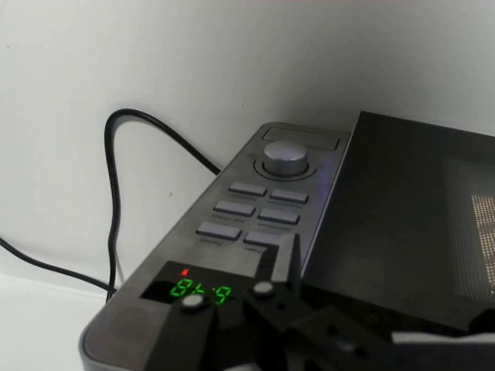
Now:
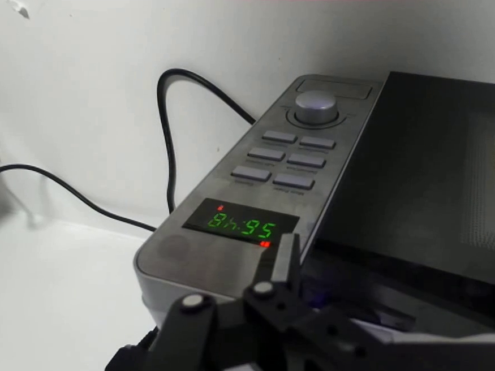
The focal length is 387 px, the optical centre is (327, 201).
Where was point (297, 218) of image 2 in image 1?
hidden
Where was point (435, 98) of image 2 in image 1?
[403, 152]
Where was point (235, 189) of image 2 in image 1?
[201, 250]
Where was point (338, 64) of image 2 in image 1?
[303, 112]
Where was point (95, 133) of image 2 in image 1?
[27, 173]
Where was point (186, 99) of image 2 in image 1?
[137, 141]
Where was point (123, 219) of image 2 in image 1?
[53, 268]
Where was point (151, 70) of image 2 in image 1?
[99, 110]
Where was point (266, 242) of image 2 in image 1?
hidden
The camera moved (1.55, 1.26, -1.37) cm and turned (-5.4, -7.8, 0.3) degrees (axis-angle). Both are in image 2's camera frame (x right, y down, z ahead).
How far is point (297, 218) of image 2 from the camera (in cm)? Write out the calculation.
In image 1: hidden, so can't triangulate
Estimated depth ≈ 20.0 cm
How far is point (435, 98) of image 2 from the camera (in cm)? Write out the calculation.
In image 1: (403, 152)
Lens distortion: small
Corrected for the turn = (403, 152) rotated by (5.4, 7.8, -0.3) degrees = (461, 111)
Shift in x = 461 - 435 = 26 px
Pixels from centre = 461 - 327 = 134 px
Depth = (focal length · move right - pixels from centre · move ahead) / shift = (387 · 1.55 - 134 · (-1.37)) / 26 = (599.85 - (-183.58)) / 26 = 783.43 / 26 = 30.1 cm
